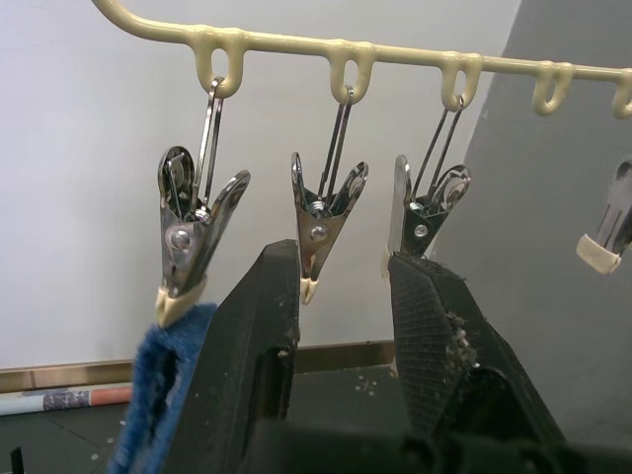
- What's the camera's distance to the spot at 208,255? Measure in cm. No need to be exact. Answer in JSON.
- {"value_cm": 17}
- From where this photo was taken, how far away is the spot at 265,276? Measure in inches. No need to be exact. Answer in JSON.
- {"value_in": 3}
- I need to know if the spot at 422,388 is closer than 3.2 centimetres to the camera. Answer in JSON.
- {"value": false}
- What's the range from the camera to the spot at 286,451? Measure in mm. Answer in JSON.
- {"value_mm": 45}
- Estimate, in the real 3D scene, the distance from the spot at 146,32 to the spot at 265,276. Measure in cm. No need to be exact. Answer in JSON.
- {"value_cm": 12}
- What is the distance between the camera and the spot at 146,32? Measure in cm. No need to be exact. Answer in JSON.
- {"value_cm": 14}
